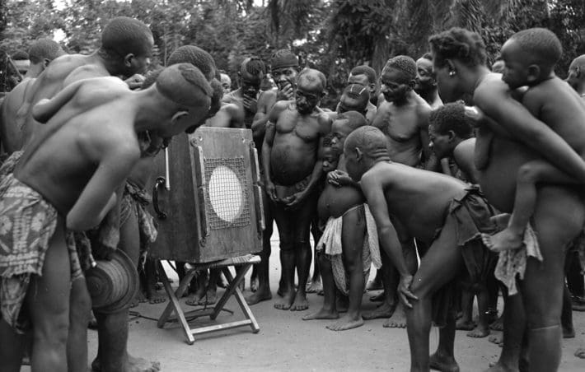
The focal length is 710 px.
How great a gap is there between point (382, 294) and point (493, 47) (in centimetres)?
948

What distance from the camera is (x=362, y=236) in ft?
18.7

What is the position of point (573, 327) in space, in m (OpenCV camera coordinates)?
(2.12, 1.07, 5.34)

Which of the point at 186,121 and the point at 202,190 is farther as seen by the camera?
the point at 202,190

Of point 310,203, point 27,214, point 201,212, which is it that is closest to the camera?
point 27,214

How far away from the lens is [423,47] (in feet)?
41.4

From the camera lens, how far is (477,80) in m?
3.96

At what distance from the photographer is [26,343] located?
3465mm

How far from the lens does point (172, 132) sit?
330 centimetres

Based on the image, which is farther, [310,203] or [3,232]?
[310,203]

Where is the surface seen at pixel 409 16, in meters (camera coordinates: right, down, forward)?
(2.07, -3.03, 12.59)

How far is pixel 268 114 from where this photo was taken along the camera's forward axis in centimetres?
664

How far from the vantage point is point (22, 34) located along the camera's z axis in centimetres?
1220

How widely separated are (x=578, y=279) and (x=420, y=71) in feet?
7.43

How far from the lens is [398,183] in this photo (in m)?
4.34

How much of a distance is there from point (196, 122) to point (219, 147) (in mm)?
1820

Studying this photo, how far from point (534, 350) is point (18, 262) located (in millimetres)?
2464

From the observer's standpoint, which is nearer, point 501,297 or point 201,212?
point 201,212

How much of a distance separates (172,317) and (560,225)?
3406mm

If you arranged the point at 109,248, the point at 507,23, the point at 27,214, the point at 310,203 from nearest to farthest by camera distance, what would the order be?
the point at 27,214 → the point at 109,248 → the point at 310,203 → the point at 507,23

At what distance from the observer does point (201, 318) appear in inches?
229

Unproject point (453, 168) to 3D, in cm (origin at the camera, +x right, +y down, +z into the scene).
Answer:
(133, -15, 583)

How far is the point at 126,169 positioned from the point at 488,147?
1.84 m
